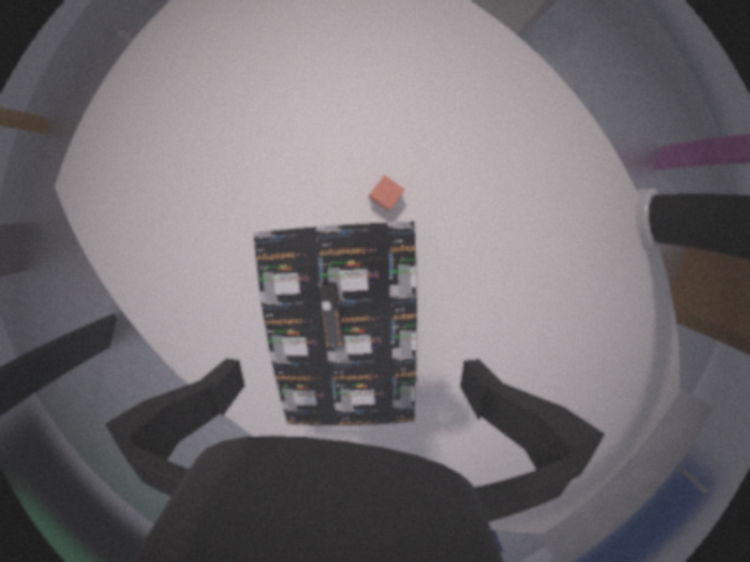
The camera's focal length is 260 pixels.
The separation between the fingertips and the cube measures 14.7 centimetres.
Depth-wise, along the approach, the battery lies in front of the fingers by 8.0 centimetres.
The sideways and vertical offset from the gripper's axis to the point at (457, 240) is 9.2 centimetres right and 6.0 centimetres up.
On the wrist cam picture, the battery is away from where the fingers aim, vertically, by 0.6 centimetres up.
